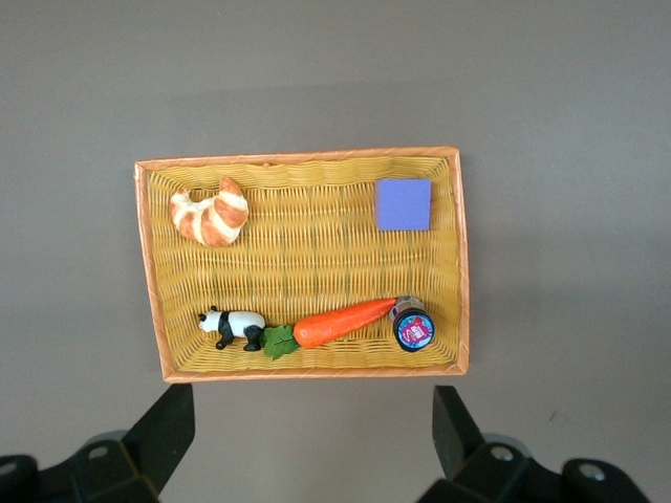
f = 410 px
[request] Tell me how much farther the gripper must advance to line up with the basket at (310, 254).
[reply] Roughly 15.7 in ahead of the tips.
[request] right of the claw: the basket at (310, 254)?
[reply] no
